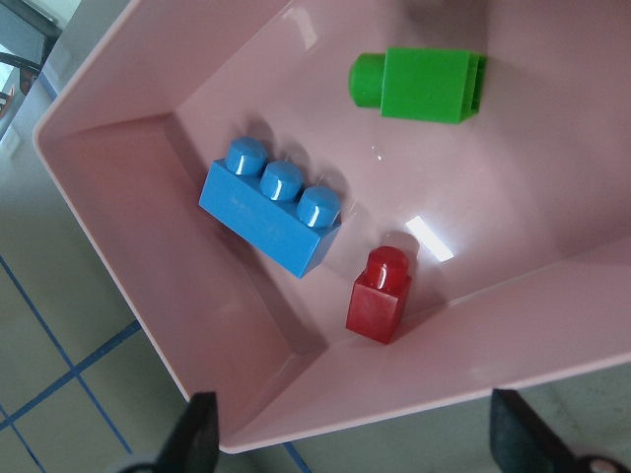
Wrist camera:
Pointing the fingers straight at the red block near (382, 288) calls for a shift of 2.9 cm to the right and 1.0 cm up.
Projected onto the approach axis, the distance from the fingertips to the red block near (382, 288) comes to 13.5 cm.
